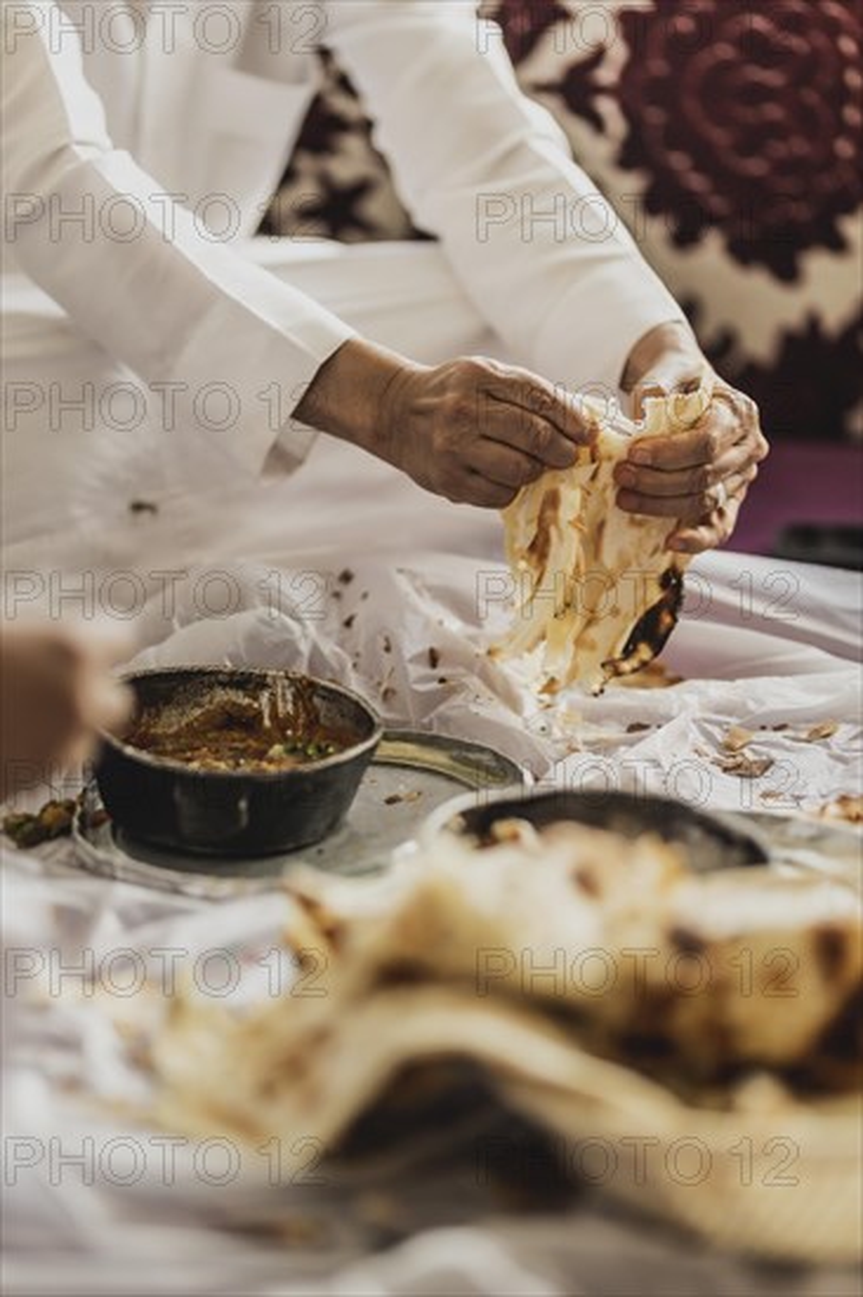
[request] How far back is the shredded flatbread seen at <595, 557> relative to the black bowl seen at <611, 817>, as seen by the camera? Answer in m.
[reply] 0.42 m behind.
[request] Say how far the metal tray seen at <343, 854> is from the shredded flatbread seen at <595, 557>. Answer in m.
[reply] I'd say 0.38 m.
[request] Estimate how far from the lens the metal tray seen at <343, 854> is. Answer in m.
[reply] Close to 1.63 m.
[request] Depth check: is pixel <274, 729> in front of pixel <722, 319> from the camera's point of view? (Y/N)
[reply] Y
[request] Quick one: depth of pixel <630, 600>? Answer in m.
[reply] About 1.94 m from the camera.
